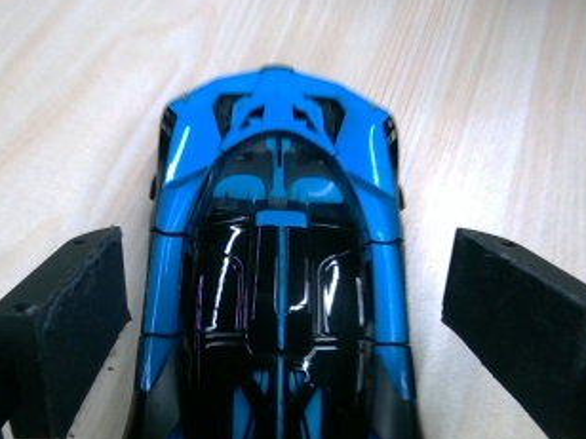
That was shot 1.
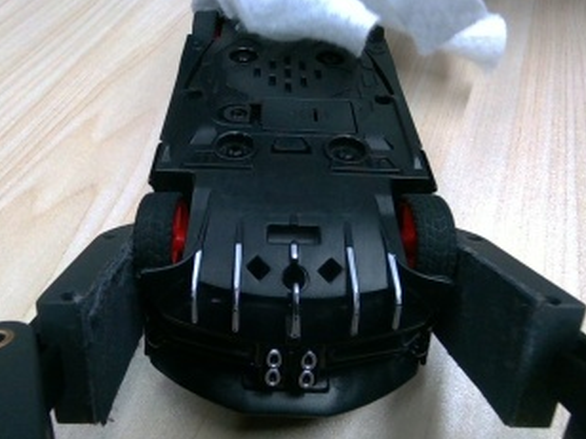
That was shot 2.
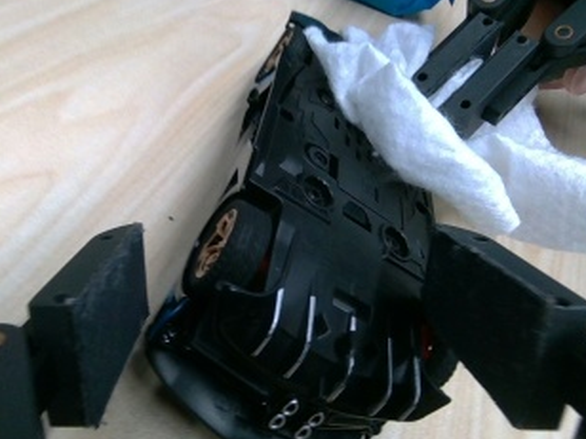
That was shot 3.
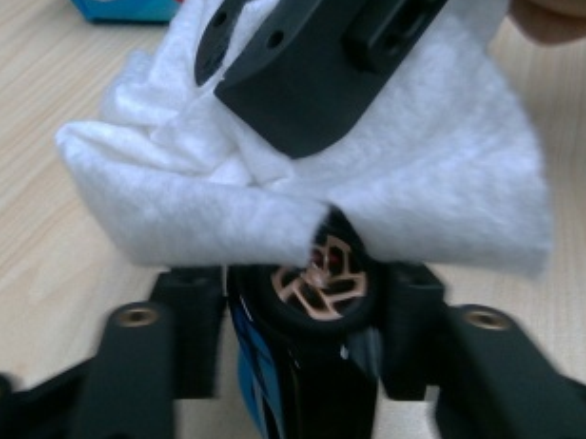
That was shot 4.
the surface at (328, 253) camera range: 7.4 cm
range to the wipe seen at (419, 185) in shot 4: 6.9 cm
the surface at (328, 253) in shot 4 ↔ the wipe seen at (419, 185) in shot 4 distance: 1.9 cm
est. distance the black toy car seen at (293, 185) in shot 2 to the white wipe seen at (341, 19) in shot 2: 6.2 cm
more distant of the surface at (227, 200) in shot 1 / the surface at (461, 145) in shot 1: the surface at (461, 145) in shot 1
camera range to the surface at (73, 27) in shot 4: 23.6 cm
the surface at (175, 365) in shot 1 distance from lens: 8.6 cm
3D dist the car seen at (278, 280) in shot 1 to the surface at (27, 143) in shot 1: 10.6 cm
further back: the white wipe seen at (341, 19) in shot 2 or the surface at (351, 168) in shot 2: the white wipe seen at (341, 19) in shot 2
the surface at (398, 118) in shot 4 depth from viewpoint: 7.4 cm
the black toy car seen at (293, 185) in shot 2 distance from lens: 8.4 cm
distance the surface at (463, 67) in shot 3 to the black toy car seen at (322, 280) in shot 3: 9.8 cm
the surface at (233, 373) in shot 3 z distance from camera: 7.8 cm
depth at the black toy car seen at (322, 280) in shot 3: 8.2 cm
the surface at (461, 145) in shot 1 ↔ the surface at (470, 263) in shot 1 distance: 7.1 cm
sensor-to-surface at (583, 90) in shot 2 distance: 16.4 cm
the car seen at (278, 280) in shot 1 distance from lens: 8.8 cm
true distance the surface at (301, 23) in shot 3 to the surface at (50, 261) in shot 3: 11.3 cm
